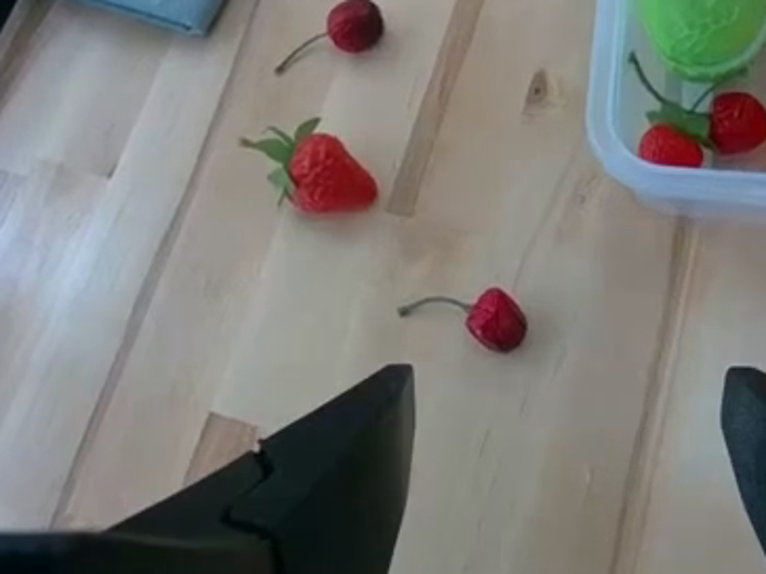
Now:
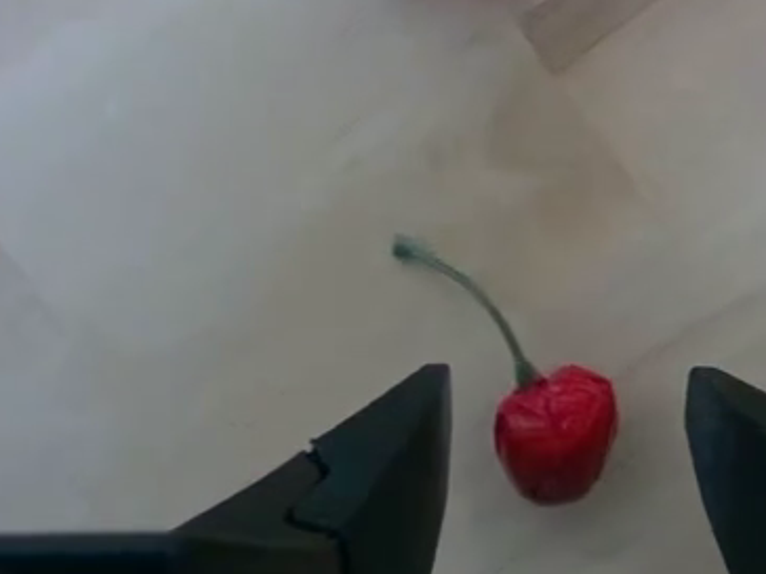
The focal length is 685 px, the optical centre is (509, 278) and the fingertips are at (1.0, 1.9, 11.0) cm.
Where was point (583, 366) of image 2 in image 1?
[489, 289]
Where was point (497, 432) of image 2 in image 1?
[471, 332]
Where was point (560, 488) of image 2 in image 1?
[510, 338]
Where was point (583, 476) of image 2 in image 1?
[517, 328]
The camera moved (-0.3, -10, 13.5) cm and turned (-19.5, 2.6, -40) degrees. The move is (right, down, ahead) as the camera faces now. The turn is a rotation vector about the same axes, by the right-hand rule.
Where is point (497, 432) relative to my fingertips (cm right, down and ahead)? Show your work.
Same point in image 1: (471, 332)
Lens distortion: small
Corrected for the turn = (471, 332) rotated by (19.5, -2.6, 40) degrees = (494, 63)
Shift in y = 63 - 432 = -369 px
Pixels from centre = 63 - 278 = -215 px
Depth = (focal length * move down - pixels from centre * move ahead) / shift = (685 * (-10) - (-215) * 13.5) / (-369) = (-6850 - (-2902.5)) / (-369) = -3947.5 / (-369) = 10.7 cm
Right of the camera = (x - centre x) * depth / focal length = (497 - 509) * 10.7 / 685 = -0.2 cm
Down from the camera = (y - centre y) * depth / focal length = (432 - 278) * 10.7 / 685 = 2.4 cm
Offset = (right, down, depth) - fingertips = (-0.2, 2.4, 10.7) - (1.0, 1.9, 11.0) = (-1.2, 0.5, -0.3) cm
Would closing now pinch that exact spot? yes
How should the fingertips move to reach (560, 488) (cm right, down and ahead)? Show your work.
Same point in image 1: (510, 338)
Lens distortion: small
Corrected for the turn = (510, 338) rotated by (19.5, -2.6, 40) degrees = (521, 95)
Shift in y = 95 - 488 = -393 px
Pixels from centre = 95 - 278 = -183 px
Depth = (focal length * move down - pixels from centre * move ahead) / shift = (685 * (-10) - (-183) * 13.5) / (-393) = (-6850 - (-2470.5)) / (-393) = -4379.5 / (-393) = 11.1 cm
Right of the camera = (x - centre x) * depth / focal length = (560 - 509) * 11.1 / 685 = 0.8 cm
Down from the camera = (y - centre y) * depth / focal length = (488 - 278) * 11.1 / 685 = 3.4 cm
Offset = (right, down, depth) - fingertips = (0.8, 3.4, 11.1) - (1.0, 1.9, 11.0) = (-0.2, 1.5, 0.1) cm
Would closing now pinch that exact spot? maybe
